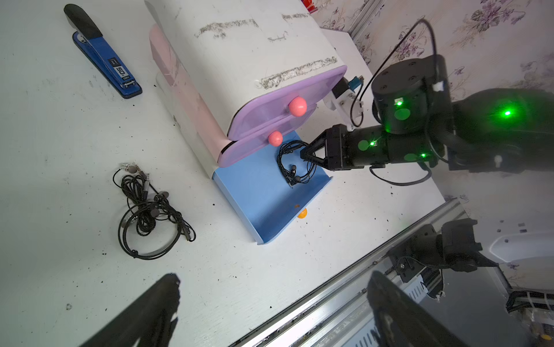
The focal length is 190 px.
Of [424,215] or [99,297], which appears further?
[424,215]

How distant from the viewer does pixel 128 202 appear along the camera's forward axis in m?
0.309

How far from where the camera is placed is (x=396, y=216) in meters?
0.525

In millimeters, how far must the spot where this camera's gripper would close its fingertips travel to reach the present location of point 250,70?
177

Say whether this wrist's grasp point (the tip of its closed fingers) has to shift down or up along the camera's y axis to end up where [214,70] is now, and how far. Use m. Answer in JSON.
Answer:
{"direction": "up", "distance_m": 0.140}

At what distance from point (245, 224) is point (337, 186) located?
0.835 feet

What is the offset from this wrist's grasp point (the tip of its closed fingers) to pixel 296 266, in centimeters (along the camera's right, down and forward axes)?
(4.4, 12.0, 27.8)

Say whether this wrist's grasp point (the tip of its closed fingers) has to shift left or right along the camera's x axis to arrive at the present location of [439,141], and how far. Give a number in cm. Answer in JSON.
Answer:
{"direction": "right", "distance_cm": 19.0}

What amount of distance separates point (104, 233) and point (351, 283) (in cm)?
44.6

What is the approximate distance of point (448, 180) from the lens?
26.87 inches

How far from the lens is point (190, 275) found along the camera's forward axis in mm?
305

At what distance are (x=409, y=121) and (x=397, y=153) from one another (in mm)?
48

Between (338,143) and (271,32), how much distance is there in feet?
0.565

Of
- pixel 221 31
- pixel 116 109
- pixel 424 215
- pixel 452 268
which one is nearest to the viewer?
pixel 221 31

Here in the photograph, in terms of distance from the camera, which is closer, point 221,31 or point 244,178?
point 221,31

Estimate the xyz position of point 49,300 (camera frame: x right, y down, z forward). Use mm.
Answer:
(-280, 151, 242)

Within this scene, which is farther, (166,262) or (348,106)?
(348,106)

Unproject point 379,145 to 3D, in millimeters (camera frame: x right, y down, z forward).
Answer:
(150, -33, 273)

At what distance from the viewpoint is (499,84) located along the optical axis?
54.6 cm

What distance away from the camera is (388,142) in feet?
0.859

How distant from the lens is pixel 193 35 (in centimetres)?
18.9

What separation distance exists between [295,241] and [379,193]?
0.966ft

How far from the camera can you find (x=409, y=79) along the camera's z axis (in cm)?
20.8

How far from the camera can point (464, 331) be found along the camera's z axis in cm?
46.6

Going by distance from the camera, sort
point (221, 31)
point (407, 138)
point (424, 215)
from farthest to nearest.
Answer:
point (424, 215) > point (407, 138) > point (221, 31)

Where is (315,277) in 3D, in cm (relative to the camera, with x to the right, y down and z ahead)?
(8.3, 19.5, 38.0)

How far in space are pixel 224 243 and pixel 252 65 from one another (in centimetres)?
26.8
